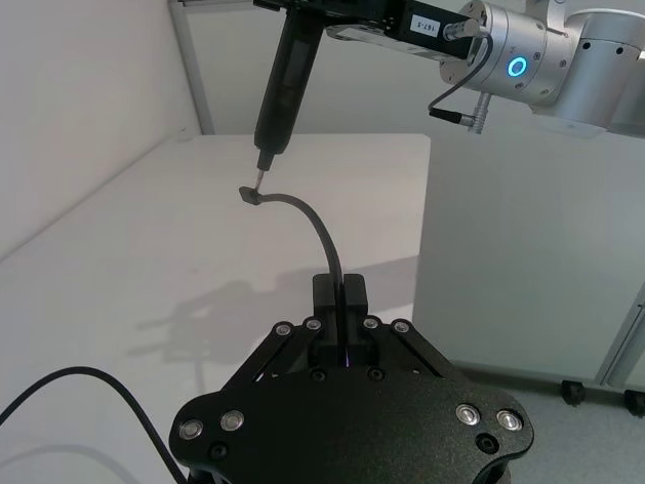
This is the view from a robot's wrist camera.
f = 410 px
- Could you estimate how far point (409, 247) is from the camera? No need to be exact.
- 50 centimetres
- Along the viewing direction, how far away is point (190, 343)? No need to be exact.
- 41 centimetres
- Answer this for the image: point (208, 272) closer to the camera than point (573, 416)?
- yes
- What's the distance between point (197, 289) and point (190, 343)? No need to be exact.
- 9 centimetres
